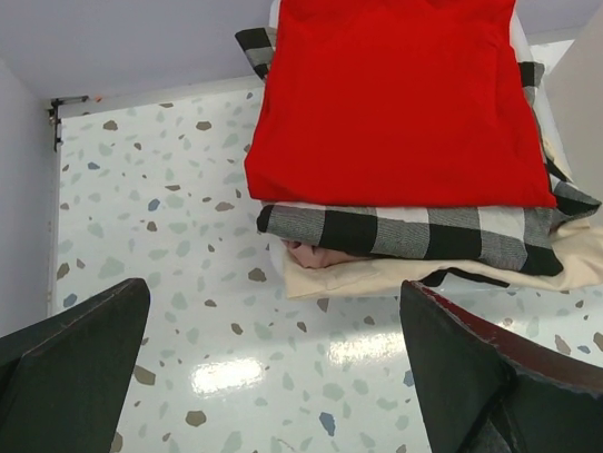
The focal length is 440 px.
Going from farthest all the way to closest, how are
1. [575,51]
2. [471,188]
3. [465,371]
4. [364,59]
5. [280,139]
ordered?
1. [575,51]
2. [364,59]
3. [280,139]
4. [471,188]
5. [465,371]

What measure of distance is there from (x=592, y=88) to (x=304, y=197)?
1.183ft

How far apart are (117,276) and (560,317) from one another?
1.512ft

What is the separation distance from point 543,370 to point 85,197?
512 millimetres

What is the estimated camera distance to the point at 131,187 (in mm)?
497

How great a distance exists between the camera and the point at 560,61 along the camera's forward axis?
20.55 inches

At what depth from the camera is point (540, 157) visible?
35.1cm

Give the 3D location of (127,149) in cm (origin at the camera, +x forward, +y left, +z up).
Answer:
(51.6, 21.0, 9.3)

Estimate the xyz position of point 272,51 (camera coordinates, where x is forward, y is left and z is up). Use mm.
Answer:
(420, 29, 171)

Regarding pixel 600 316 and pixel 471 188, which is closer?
pixel 471 188

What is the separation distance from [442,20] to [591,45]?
167 millimetres

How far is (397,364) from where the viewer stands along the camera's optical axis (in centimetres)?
42.5

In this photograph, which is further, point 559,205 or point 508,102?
point 508,102

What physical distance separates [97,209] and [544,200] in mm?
444

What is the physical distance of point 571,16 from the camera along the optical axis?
0.583 meters

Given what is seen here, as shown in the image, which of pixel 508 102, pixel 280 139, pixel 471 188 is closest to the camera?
pixel 471 188

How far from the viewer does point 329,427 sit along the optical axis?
0.404 m

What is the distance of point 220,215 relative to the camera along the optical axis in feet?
1.589

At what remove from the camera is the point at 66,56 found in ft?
1.642

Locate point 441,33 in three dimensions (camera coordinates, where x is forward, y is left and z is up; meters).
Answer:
(0.449, -0.146, 0.202)

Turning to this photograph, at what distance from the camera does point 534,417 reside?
6.8 centimetres

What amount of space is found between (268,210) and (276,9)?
25.4 centimetres

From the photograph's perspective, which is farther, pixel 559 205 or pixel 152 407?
pixel 152 407
